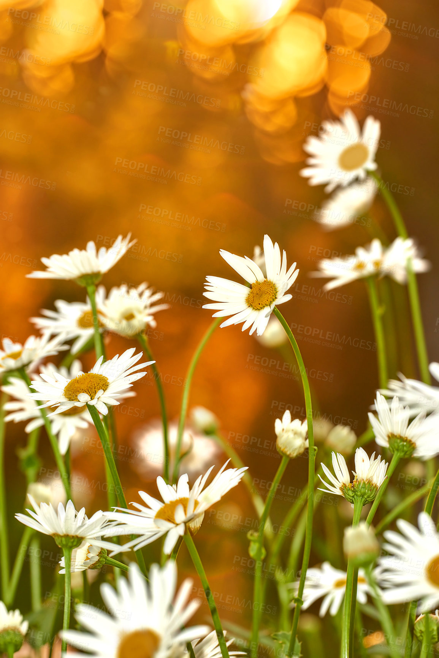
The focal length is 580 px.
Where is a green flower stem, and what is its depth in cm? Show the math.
Pixel: (411, 282)
Opposite edges: (377, 173), (428, 383)
Size in pixels = √((428 - 377)² + (383 - 173)²) = 216 px
Physical size ≈ 13.6 cm
Depth = focal length · physical size / size in pixels = 580 · 13.6 / 216 = 36.5 cm
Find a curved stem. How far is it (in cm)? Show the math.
Pixel: (187, 394)
Opposite edges: (172, 482), (216, 317)
Size in pixels = √((216 - 172)² + (482 - 317)²) = 171 px
Physical size ≈ 8.6 cm
Depth = focal length · physical size / size in pixels = 580 · 8.6 / 171 = 29.2 cm
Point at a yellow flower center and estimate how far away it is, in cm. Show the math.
Pixel: (85, 386)
Opposite edges: (64, 393), (107, 379)
Size in pixels = √((107 - 64)² + (393 - 379)²) = 45 px
Physical size ≈ 1.8 cm
Depth = focal length · physical size / size in pixels = 580 · 1.8 / 45 = 23.2 cm
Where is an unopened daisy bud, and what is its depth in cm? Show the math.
Pixel: (291, 435)
Opposite edges: (286, 411), (295, 457)
Size in pixels = √((295 - 286)² + (457 - 411)²) = 47 px
Physical size ≈ 2.0 cm
Depth = focal length · physical size / size in pixels = 580 · 2.0 / 47 = 24.7 cm
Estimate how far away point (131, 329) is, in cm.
28.6
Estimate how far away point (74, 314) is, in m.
0.331
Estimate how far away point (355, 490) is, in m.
0.216
